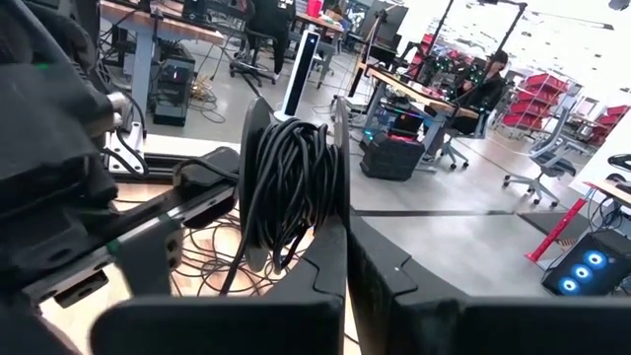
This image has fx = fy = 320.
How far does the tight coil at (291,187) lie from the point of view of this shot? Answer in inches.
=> approximately 4.7 in
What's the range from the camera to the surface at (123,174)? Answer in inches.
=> approximately 20.2 in
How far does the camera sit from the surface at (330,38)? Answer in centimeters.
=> approximately 437.3 cm
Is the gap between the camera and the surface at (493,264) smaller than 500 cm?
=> yes
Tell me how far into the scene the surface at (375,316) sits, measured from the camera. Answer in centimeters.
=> approximately 7.0 cm
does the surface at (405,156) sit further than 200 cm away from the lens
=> yes
